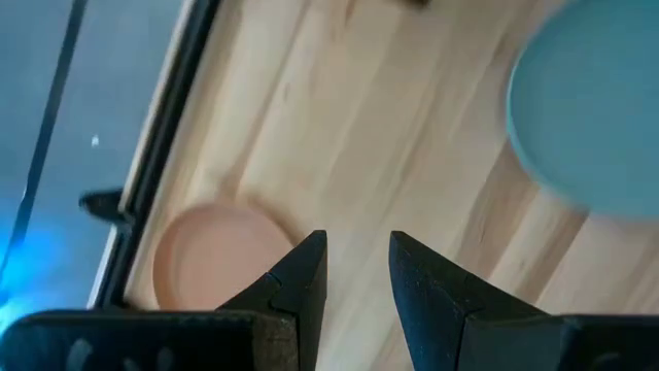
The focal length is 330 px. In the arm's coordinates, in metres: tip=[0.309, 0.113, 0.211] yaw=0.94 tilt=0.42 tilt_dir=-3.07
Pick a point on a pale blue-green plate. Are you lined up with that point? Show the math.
Pale blue-green plate: at (584, 80)
Spot straight below the gripper: (406, 200)
Error right in the picture ~ 0.146 m
Error up in the picture ~ 0.102 m
Picture right, in the arm's axes = (cos(yaw), sin(yaw)) = (cos(0.94), sin(0.94)) = (0.590, 0.808)
Picture up, in the arm's axes = (-sin(yaw), cos(yaw)) = (-0.808, 0.590)
Move = error right * picture right + error up * picture up = 0.146 * (0.590, 0.808) + 0.102 * (-0.808, 0.590) = (0.004, 0.178) m
Target = tip + move = (0.309, 0.113) + (0.004, 0.178) = (0.313, 0.291) m
Distance to move = sqrt(0.004**2 + 0.178**2) = 0.178 m
Lined up (within 0.02 m)? 0.178 >= 0.02, so no
